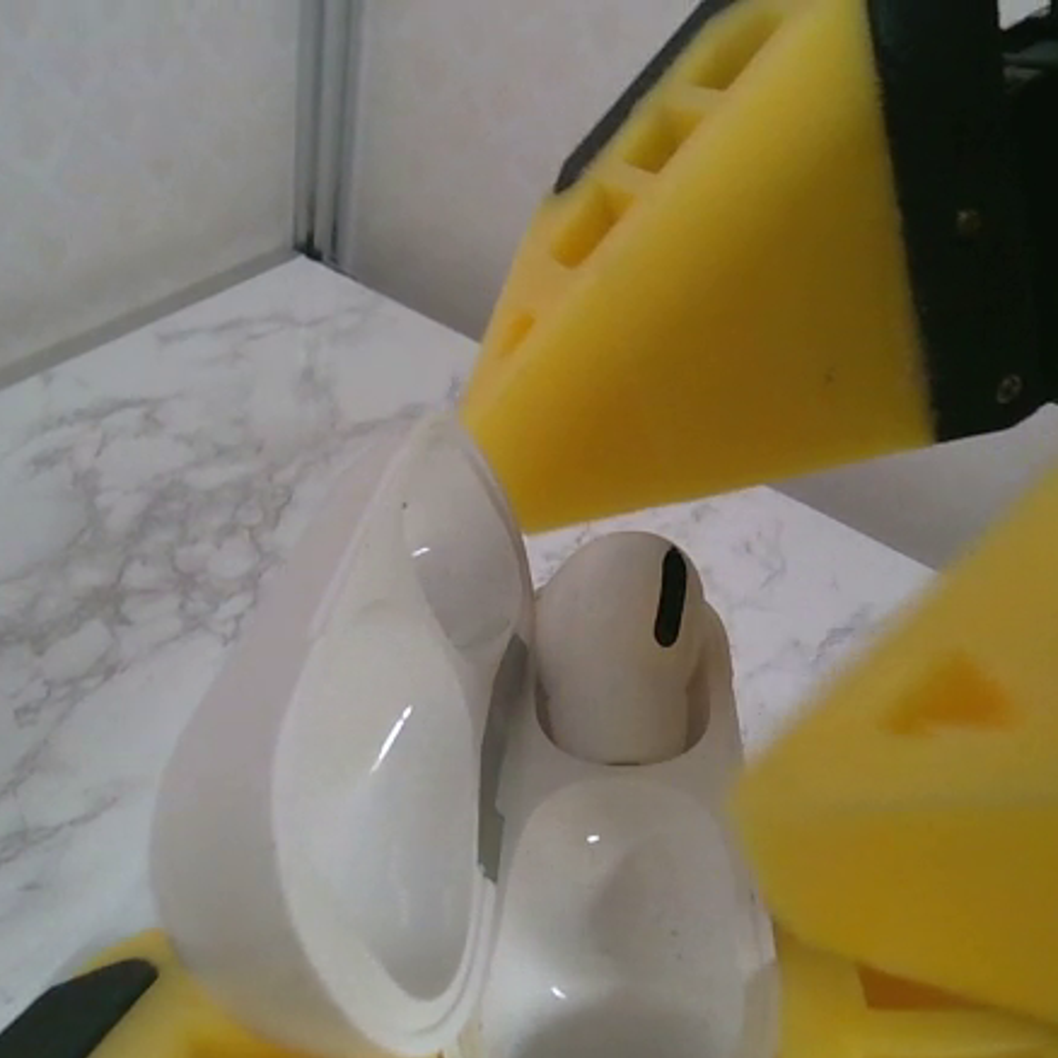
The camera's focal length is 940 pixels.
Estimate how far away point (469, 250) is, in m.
0.783
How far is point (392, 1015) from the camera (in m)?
0.054
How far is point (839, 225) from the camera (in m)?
0.099
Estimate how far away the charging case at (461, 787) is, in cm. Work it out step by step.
Physical size ≈ 4.0 cm
Opposite edges: (232, 653), (777, 972)
Size in pixels = √((777 - 232)² + (972 - 653)²) = 631 px
Depth = focal length · physical size / size in pixels = 940 · 4.0 / 631 = 6.0 cm
